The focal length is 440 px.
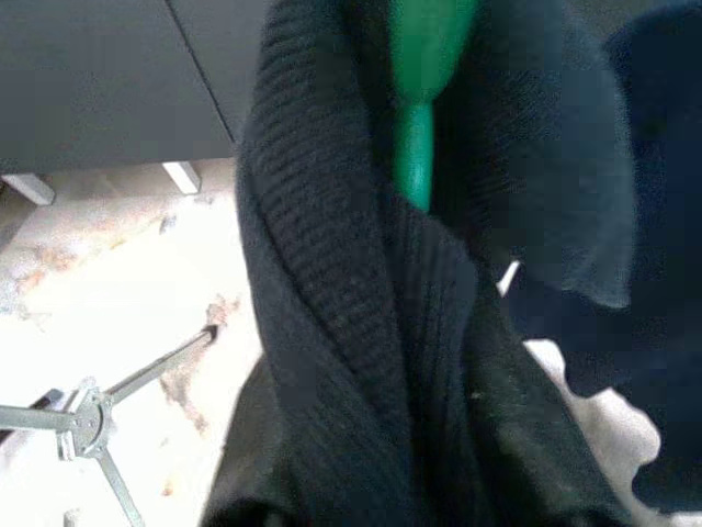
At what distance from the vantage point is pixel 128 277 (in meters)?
0.93

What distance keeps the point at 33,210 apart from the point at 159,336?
1.704 ft

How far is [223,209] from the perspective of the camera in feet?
3.24

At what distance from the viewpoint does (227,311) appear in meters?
0.87

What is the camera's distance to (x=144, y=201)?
1028mm

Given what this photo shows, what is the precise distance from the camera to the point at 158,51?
0.60 meters

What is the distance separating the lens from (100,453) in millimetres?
517

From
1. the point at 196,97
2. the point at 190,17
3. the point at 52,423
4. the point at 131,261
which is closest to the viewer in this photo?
the point at 52,423

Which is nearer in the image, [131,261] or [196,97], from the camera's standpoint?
[196,97]

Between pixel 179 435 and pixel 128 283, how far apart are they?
350 millimetres

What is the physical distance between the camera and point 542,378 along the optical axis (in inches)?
2.41

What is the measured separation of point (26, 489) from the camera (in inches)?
29.33

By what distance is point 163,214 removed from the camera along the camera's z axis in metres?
1.00

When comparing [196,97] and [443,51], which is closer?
[443,51]

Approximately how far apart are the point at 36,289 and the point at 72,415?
621mm

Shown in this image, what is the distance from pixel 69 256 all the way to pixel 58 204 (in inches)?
6.54

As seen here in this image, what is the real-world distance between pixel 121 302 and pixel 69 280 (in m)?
0.15

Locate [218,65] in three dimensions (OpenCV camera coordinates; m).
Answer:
(-0.187, -0.285, 0.620)

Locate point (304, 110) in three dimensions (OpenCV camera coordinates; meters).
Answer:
(-0.006, -0.020, 0.056)

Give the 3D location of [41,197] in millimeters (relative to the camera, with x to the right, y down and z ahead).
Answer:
(-724, -163, 1022)

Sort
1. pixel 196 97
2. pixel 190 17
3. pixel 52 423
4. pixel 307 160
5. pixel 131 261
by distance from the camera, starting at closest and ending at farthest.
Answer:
pixel 307 160 < pixel 52 423 < pixel 190 17 < pixel 196 97 < pixel 131 261

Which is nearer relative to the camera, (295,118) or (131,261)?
(295,118)
